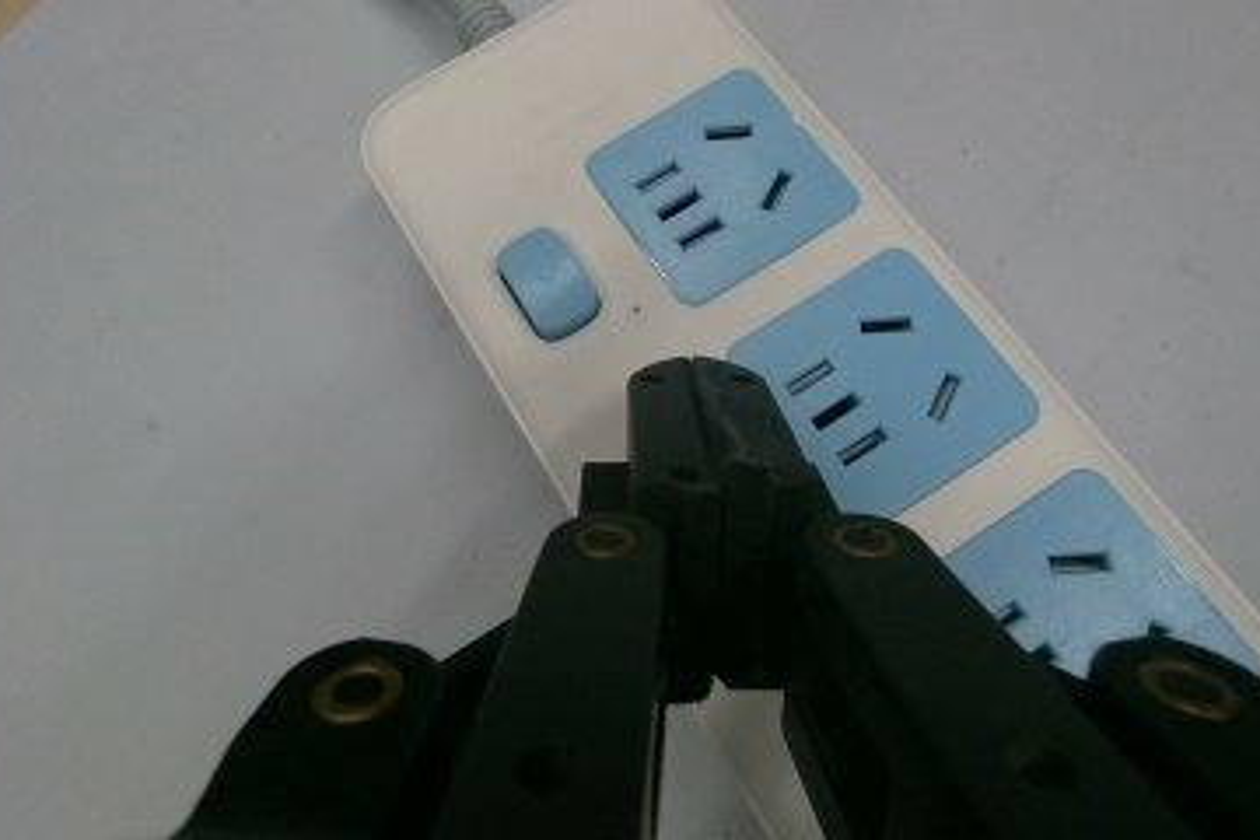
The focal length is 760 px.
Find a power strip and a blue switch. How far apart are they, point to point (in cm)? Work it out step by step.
Power strip: at (649, 218), depth: about 12.5 cm
Blue switch: at (540, 271), depth: about 12.1 cm
Difference in the image plane: about 2.0 cm
Depth difference = 12.5 - 12.1 = 0.4 cm
Straight-line distance = sqrt(difference in the image plane^2 + depth difference^2) = sqrt(2.0^2 + 0.4^2) = 2.0 cm
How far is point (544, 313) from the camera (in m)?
0.12
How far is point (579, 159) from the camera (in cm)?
13.0
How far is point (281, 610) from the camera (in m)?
0.14
